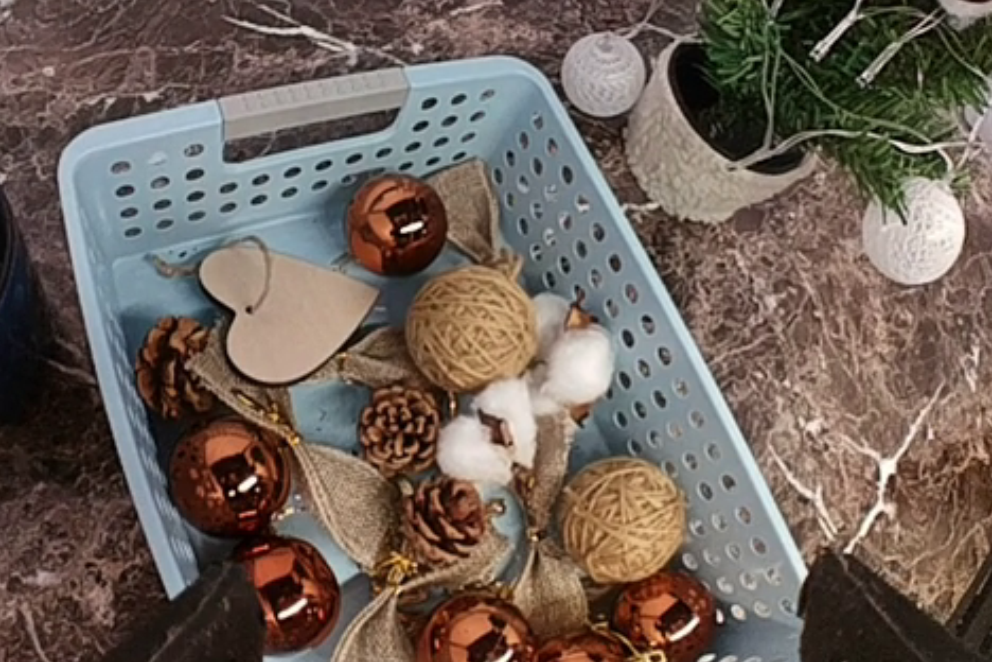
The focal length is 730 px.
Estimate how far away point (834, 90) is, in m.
0.301
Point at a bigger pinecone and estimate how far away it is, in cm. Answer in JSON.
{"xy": [446, 512], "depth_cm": 26.2}
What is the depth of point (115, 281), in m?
0.285
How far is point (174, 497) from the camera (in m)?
0.228
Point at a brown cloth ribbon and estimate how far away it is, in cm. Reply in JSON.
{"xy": [550, 597], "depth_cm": 28.4}
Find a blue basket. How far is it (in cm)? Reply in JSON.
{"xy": [149, 183], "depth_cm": 26.0}
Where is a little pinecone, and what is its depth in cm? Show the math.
Position in the image: (399, 423)
Opposite edges: (399, 385), (399, 474)
Span in pixels = 474 − 385 = 89 px
True span ≈ 3.6 cm
Depth = focal length × true span / span in pixels = 730 × 3.6 / 89 = 29.5 cm
